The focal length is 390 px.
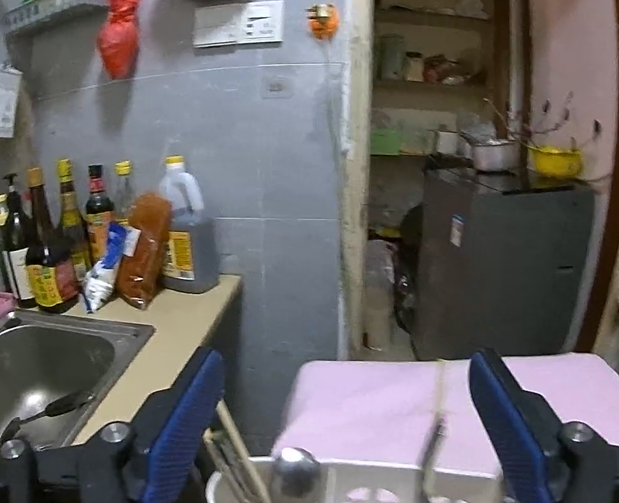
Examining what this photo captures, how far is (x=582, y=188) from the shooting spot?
3.556 feet

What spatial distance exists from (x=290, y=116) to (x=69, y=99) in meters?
0.522

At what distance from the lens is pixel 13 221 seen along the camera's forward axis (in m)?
0.609

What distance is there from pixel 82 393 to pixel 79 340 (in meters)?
0.188

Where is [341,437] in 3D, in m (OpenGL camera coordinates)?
(0.030, -0.196, -0.382)

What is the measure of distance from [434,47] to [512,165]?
91.2 centimetres

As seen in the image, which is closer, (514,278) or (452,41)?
(514,278)

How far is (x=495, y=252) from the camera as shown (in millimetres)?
1134

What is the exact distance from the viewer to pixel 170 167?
0.687 meters

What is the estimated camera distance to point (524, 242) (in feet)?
3.675

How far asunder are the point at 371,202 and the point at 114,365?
65.99 inches

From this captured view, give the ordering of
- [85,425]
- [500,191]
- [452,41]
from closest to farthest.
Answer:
[85,425] → [500,191] → [452,41]

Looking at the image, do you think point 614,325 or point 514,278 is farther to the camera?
point 514,278

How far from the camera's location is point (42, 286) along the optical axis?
60.4cm

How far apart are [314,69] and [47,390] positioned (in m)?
0.781

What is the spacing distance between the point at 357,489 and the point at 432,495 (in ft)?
0.164

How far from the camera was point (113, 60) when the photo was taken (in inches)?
24.37

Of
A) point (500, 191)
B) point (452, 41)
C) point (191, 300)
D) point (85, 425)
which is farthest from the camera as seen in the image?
point (452, 41)

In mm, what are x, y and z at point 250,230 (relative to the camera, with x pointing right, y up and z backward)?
(-119, 41, -785)

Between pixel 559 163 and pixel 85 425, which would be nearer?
pixel 85 425

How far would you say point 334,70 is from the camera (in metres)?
0.675

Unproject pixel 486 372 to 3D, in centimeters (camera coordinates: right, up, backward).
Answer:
(4.8, -3.4, -9.7)

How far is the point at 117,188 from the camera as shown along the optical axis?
765 mm
